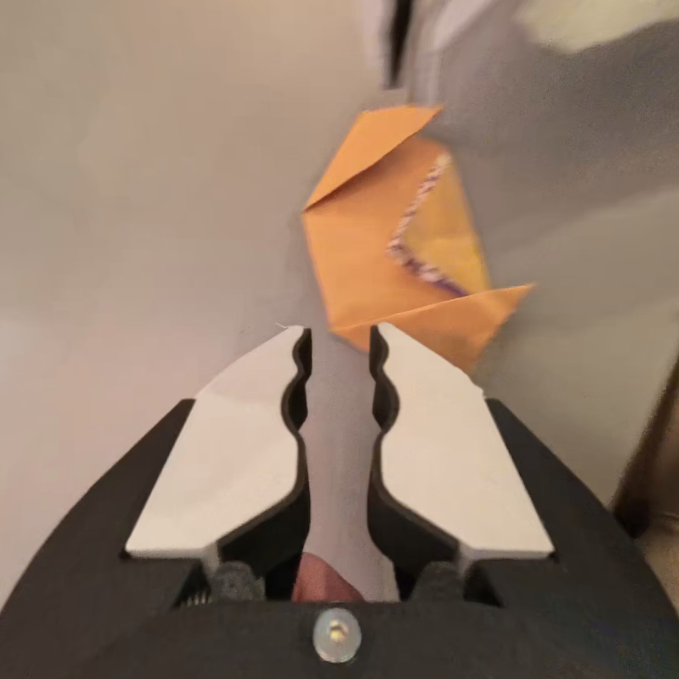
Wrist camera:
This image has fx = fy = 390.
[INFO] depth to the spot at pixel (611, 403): 15.3 centimeters.
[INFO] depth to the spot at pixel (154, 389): 19.7 centimeters.
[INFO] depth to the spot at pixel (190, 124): 21.2 centimeters.
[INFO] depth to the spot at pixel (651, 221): 15.9 centimeters.
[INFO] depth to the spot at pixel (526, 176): 17.2 centimeters.
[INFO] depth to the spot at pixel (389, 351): 11.1 centimeters.
